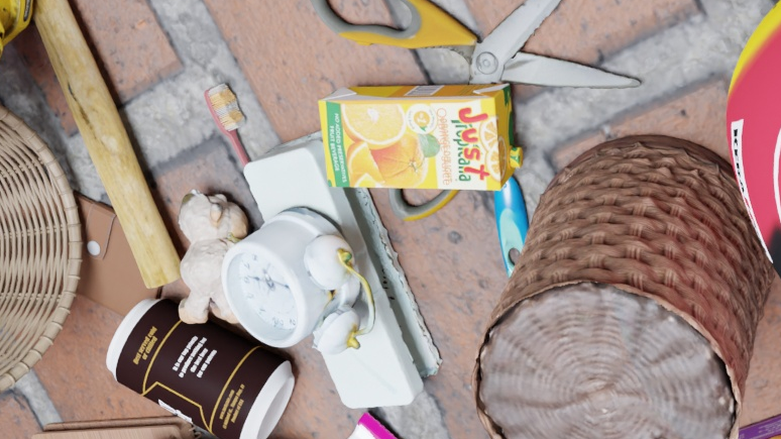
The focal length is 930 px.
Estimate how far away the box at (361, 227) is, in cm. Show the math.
Endpoints: (288, 142), (401, 405)
Actual size: about 20.2 cm
Apparent size = sqrt((401 - 288)^2 + (405 - 142)^2) = 286 px
Distance from the camera = focal length * actual size / apparent size = 930 * 20.2 / 286 = 65.7 cm
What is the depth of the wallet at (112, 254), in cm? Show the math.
Endpoints: (74, 193), (138, 301)
Actual size: about 10.1 cm
Apparent size = sqrt((138 - 74)^2 + (301 - 193)^2) = 126 px
Distance from the camera = focal length * actual size / apparent size = 930 * 10.1 / 126 = 74.5 cm
